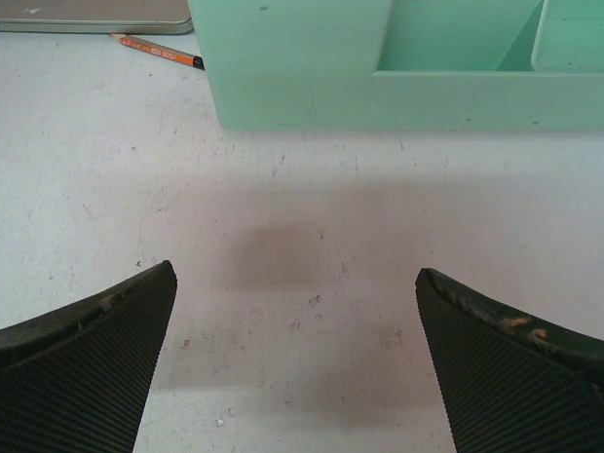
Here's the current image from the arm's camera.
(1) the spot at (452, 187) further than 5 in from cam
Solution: yes
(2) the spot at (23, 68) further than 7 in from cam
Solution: yes
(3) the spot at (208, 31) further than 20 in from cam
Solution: no
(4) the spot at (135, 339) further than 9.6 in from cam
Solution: no
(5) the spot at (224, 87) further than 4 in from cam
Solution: yes
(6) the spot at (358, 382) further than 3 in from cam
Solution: yes
